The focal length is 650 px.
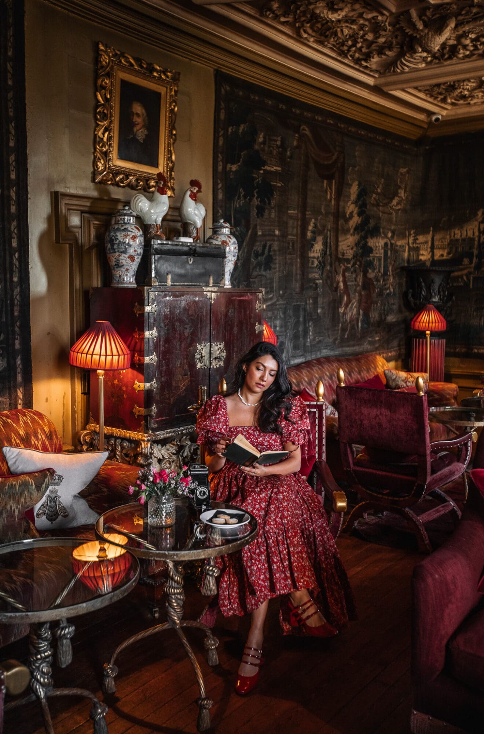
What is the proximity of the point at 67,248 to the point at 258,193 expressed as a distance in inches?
96.0

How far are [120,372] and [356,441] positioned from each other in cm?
178

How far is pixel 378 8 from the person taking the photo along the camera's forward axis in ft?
17.8

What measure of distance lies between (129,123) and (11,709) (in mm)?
4032

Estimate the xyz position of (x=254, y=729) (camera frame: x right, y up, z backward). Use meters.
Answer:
(0.05, -1.53, -2.76)

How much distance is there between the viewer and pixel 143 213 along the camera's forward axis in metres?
4.84

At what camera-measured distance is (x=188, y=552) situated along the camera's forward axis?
2.63m

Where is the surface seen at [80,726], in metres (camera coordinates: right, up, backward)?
(-0.68, -1.52, -2.76)

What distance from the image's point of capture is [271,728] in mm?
2764

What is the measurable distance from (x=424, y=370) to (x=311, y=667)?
21.0ft

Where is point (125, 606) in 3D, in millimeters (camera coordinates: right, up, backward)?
(-679, -1400, -3816)

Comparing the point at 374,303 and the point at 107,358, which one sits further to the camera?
the point at 374,303

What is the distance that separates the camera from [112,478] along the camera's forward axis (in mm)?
4031

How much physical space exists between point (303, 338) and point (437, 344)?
8.93 feet

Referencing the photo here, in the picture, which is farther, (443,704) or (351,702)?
(351,702)

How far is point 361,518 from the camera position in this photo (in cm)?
532

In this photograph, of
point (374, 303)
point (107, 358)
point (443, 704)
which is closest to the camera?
point (443, 704)

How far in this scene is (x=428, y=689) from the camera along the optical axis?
2496mm

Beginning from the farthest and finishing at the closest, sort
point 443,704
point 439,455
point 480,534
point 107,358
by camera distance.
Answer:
1. point 439,455
2. point 107,358
3. point 480,534
4. point 443,704

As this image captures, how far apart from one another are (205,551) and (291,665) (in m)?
1.02

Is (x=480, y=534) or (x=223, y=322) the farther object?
(x=223, y=322)

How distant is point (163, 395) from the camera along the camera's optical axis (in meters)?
4.65

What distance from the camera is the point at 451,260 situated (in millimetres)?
9242
